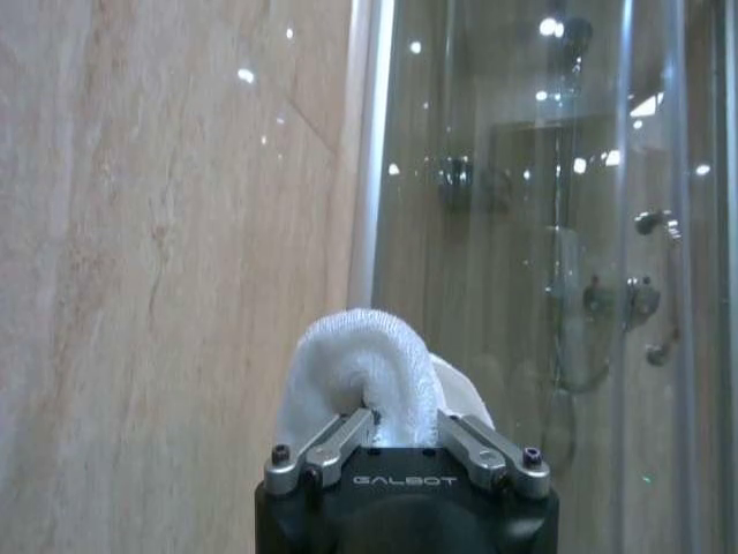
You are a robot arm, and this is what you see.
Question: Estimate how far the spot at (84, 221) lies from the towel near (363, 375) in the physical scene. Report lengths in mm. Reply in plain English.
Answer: The distance is about 223 millimeters.

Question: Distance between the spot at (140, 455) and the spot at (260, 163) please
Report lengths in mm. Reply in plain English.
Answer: They're about 242 millimeters apart.

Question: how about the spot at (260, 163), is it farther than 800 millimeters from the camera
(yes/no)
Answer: No.

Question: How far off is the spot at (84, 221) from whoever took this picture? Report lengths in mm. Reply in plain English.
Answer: About 257 millimeters from the camera.

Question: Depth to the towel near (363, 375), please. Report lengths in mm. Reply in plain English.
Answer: Maybe 172 millimeters.

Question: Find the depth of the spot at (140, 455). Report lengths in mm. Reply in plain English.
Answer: It's about 306 millimeters away.

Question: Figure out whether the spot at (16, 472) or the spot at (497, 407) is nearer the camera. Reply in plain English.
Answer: The closer one is the spot at (16, 472).

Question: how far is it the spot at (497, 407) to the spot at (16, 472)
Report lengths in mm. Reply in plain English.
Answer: About 542 millimeters, straight-line.

